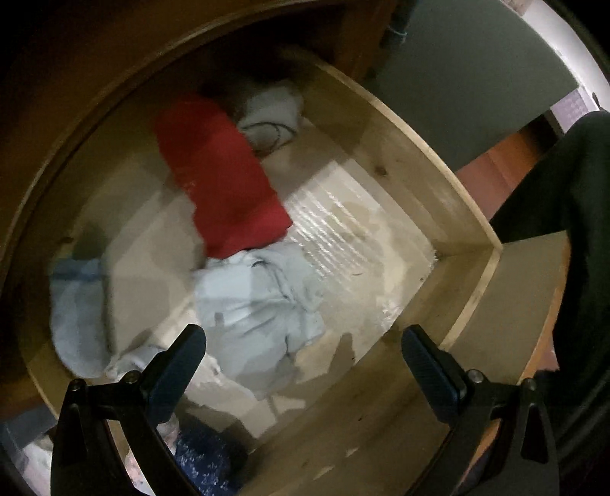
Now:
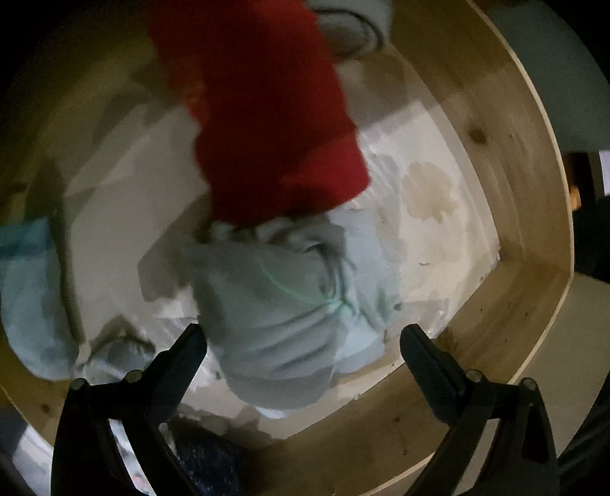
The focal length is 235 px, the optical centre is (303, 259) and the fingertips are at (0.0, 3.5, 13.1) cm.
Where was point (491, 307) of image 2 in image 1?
[428, 296]
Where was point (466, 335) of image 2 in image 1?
[409, 323]
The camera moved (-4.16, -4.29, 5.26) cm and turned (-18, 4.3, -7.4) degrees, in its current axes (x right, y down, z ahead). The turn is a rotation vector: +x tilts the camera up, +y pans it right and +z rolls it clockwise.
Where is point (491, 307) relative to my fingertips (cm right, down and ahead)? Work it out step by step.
Same point in image 1: (428, 296)
Lens distortion: too large to triangulate
Depth ≈ 13.9 cm
Right of the camera ≈ 14.9 cm
Down from the camera ≈ 3.9 cm
From the fingertips = (right, down, depth) − fingertips = (14.9, 3.9, 13.9) − (0.0, 3.5, 13.1) = (14.9, 0.4, 0.8) cm
If I closed now, would that point be between the fingertips? no
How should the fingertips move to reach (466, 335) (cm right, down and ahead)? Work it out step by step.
Same point in image 1: (409, 323)
Lens distortion: too large to triangulate
Depth ≈ 13.9 cm
Right of the camera ≈ 12.3 cm
Down from the camera ≈ 5.8 cm
From the fingertips = (right, down, depth) − fingertips = (12.3, 5.8, 13.9) − (0.0, 3.5, 13.1) = (12.3, 2.3, 0.8) cm
If I closed now, would that point be between the fingertips? no
